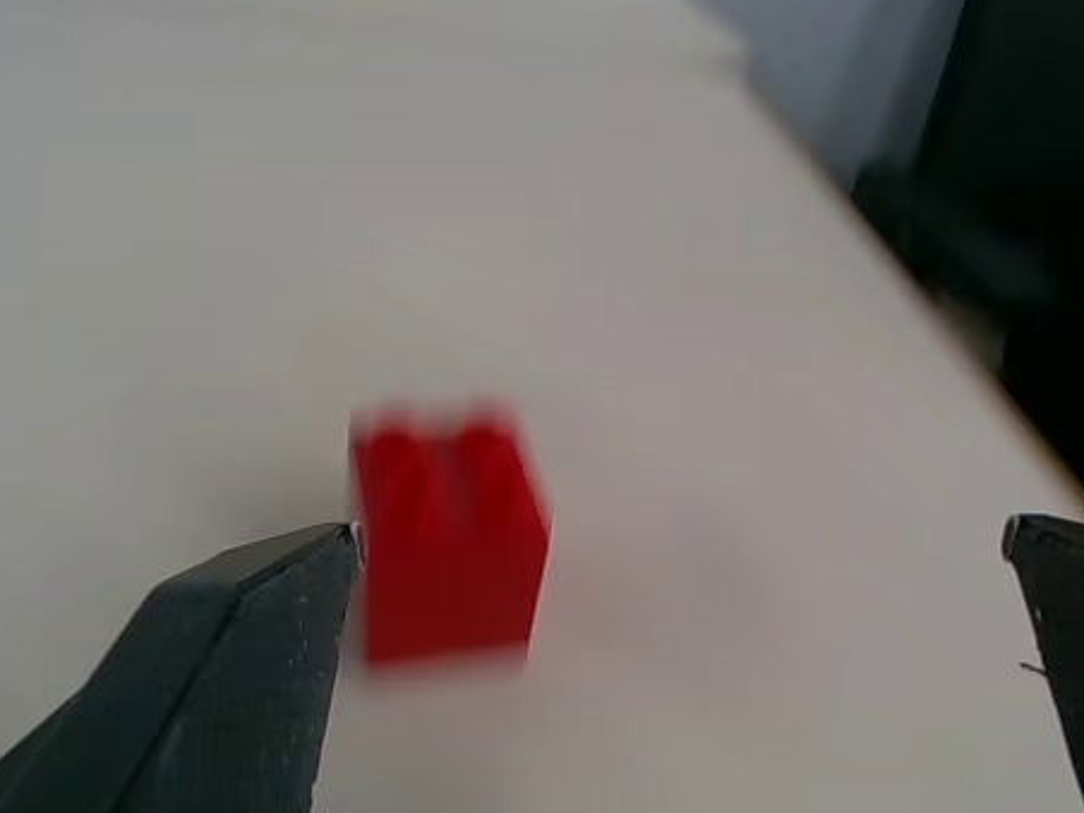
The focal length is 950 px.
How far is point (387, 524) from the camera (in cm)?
15.1
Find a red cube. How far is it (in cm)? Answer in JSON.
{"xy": [456, 533], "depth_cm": 15.3}
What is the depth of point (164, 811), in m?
0.061
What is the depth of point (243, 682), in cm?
7.3
